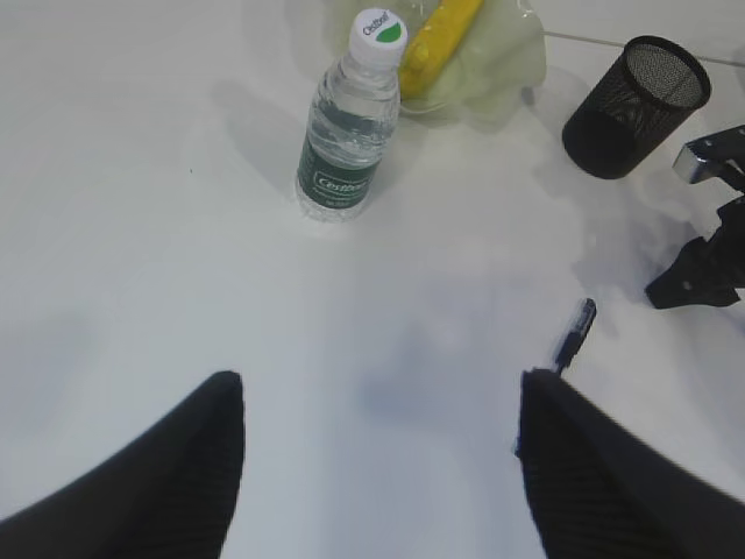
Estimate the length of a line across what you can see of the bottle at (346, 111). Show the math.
Actual span ≈ 5.7 cm
Endpoints: (312, 99), (394, 129)
Apparent span = √((394 - 312)² + (129 - 99)²) = 87 px
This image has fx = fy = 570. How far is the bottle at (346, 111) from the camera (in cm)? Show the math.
Depth = focal length × actual span / apparent span = 570 × 5.7 / 87 = 37.3 cm
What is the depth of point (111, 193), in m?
0.43
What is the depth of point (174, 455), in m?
0.09
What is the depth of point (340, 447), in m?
0.39
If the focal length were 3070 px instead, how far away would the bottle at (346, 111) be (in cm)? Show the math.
Depth = focal length × actual span / apparent span = 3070 × 5.7 / 87 = 201.1 cm
